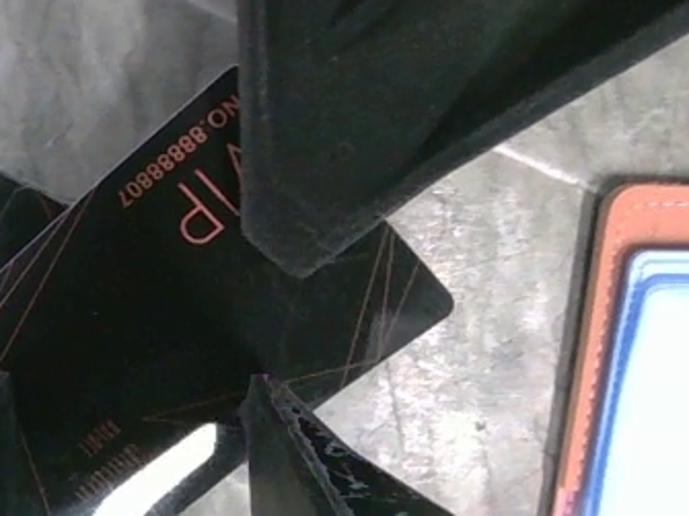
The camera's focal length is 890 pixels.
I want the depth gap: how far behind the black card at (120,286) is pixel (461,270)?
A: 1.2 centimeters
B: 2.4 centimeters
B
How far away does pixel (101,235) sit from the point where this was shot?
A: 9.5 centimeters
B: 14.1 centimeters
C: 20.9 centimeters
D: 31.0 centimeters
B
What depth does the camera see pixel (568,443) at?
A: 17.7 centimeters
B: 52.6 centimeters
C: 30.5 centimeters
A
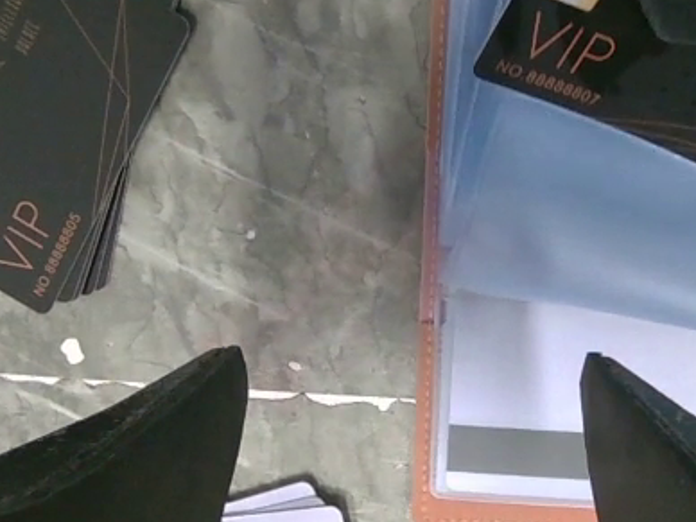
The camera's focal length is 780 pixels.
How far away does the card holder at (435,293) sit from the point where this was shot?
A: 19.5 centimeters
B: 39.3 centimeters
A
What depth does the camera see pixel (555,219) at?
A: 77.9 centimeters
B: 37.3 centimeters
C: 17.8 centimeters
C
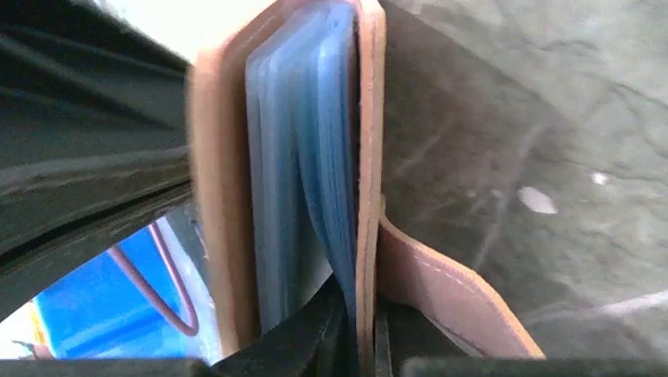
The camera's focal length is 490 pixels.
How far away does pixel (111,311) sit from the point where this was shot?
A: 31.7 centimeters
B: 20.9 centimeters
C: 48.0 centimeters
C
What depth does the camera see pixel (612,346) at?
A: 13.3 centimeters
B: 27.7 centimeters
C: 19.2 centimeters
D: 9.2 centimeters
D
